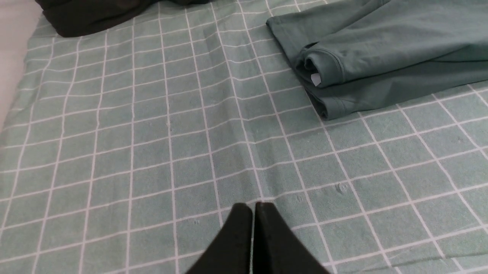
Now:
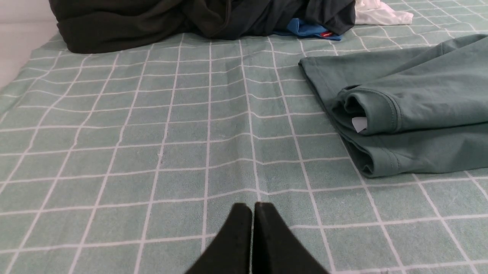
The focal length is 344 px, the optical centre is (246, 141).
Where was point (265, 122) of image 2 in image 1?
[245, 84]
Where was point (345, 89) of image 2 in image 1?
[305, 47]
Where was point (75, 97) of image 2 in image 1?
[82, 82]
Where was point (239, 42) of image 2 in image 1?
[211, 6]
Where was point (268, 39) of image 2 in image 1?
out of view
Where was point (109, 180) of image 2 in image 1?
[135, 149]
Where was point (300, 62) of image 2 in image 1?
[267, 22]
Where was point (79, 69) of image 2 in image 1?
[76, 54]
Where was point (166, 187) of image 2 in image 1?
[179, 148]
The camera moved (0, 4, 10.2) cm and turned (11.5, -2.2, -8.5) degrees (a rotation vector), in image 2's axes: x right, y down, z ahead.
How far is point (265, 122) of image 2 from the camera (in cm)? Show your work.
Same point in image 1: (245, 84)
Lens distortion: small
Corrected for the turn = (245, 84) rotated by (-11.5, 2.2, 8.5) degrees = (261, 155)
Shift in y = 155 − 122 = 33 px
Pixels from centre = 155 − 141 = 14 px
Depth = (focal length × move down − pixels from centre × move ahead) / shift = (344 × 4 − 14 × 10.2) / 33 = (1376 − 142.8) / 33 = 1233.2 / 33 = 37.4 cm
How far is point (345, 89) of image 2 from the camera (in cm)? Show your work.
Same point in image 1: (305, 47)
Lens distortion: small
Corrected for the turn = (305, 47) rotated by (-11.5, 2.2, 8.5) degrees = (325, 128)
Shift in y = 128 − 89 = 39 px
Pixels from centre = 128 − 141 = -13 px
Depth = (focal length × move down − pixels from centre × move ahead) / shift = (344 × 4 − (-13) × 10.2) / 39 = (1376 − (-132.6)) / 39 = 1508.6 / 39 = 38.7 cm
